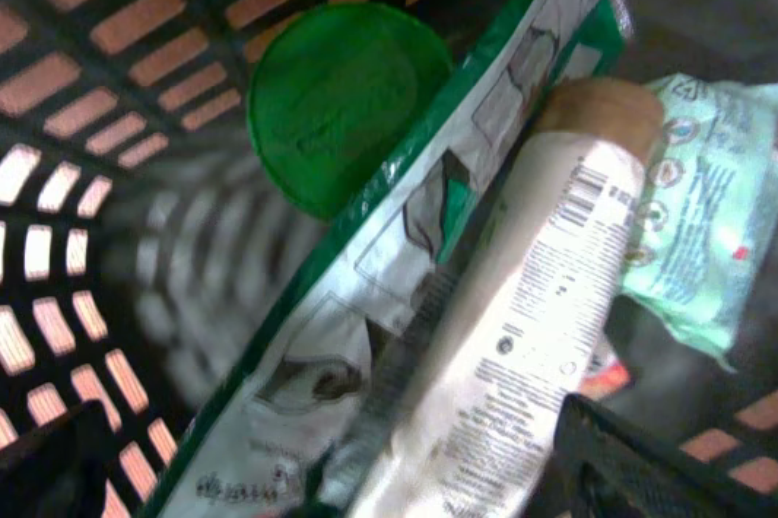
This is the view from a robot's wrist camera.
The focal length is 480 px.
Pushing the teal packet at (726, 159) in a straight line until it touches the green cap at (353, 70): which way does the teal packet at (726, 159) travel in the camera's view, right or left?
left
Would pulling the green cap at (353, 70) toward the teal packet at (726, 159) mean dragging it to the left in the image?
no
